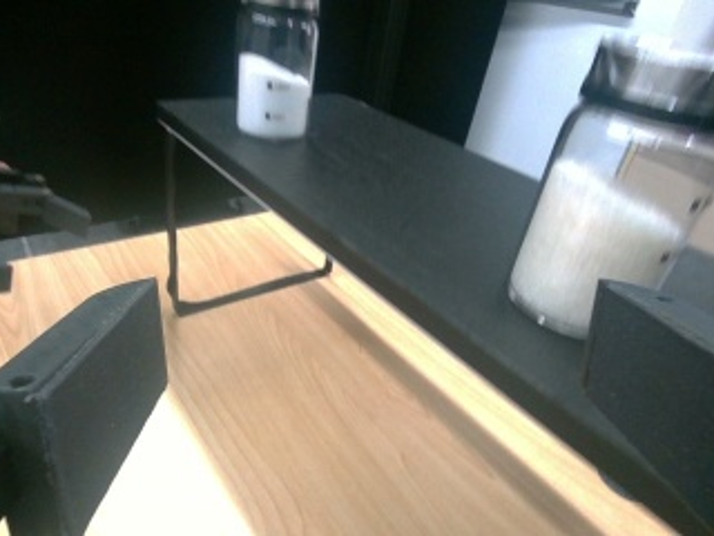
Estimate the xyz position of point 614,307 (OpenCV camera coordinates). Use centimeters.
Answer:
(4.7, 0.7, 9.2)

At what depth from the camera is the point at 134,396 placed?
0.266 feet

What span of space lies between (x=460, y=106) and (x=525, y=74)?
0.812 ft

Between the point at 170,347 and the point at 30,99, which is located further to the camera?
the point at 30,99

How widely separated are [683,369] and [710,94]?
0.164 meters

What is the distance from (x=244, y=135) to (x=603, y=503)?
471mm

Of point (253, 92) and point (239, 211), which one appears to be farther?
point (239, 211)

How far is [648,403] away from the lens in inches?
3.28

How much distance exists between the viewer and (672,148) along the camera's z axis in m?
0.199

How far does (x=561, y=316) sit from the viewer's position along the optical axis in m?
0.227

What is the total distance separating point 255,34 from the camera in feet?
1.218

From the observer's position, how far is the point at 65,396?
6.2 centimetres

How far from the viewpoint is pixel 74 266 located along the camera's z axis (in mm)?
631

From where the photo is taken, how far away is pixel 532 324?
0.231m

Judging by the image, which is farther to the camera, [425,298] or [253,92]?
[253,92]

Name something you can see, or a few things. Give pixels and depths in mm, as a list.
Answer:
- shelf (393,190): 342 mm

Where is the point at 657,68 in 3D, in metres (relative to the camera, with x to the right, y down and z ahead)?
(0.116, -0.077, 0.193)

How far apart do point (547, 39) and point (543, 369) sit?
165.3 cm
